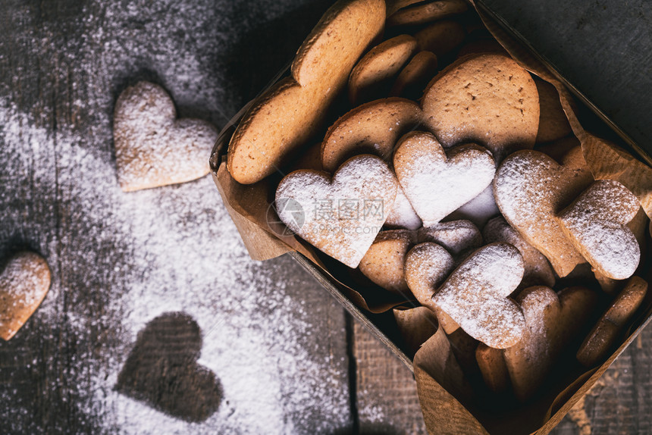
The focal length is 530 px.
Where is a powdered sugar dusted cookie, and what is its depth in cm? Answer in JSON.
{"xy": [540, 203], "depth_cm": 26.5}
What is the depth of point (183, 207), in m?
0.344
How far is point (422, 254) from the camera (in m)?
0.264
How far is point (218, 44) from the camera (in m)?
0.340
